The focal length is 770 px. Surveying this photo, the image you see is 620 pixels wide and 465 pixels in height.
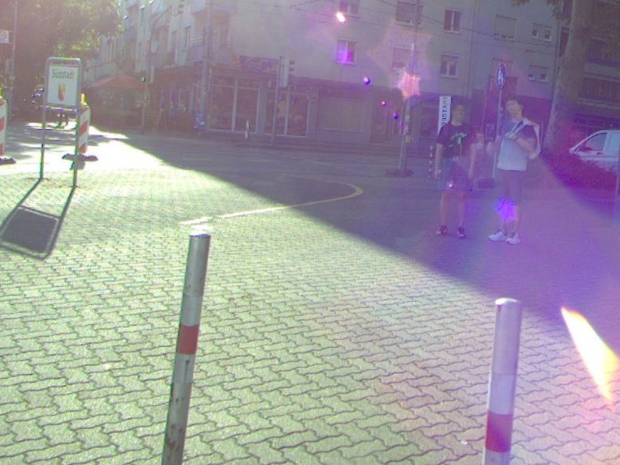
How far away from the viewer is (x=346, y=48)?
4468cm

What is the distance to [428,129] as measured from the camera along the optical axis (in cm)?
4748

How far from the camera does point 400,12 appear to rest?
45.5 meters

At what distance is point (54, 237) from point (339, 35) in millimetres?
38015

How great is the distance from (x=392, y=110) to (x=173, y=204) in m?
38.1

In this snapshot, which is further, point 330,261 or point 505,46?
point 505,46

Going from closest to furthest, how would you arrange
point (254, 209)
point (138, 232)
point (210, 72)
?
point (138, 232) < point (254, 209) < point (210, 72)

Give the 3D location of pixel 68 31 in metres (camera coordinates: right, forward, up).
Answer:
(-12.02, 40.24, 9.85)

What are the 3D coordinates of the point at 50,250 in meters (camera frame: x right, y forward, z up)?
(-2.30, 7.42, -0.13)

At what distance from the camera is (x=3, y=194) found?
1076 cm

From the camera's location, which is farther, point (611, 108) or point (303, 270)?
point (611, 108)

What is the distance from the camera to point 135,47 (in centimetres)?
6716

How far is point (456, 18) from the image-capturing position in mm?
48090

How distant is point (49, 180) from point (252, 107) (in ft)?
134

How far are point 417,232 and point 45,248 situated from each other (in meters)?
4.32

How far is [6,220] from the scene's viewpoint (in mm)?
8813

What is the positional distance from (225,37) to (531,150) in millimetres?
38052

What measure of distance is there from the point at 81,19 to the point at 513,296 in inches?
1503

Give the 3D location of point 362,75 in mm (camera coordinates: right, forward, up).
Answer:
(3193, 45128, 8949)

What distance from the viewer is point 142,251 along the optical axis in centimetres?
748

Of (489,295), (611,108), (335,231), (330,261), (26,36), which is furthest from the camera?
(611,108)

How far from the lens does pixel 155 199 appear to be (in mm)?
11416

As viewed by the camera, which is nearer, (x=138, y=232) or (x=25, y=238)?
(x=25, y=238)
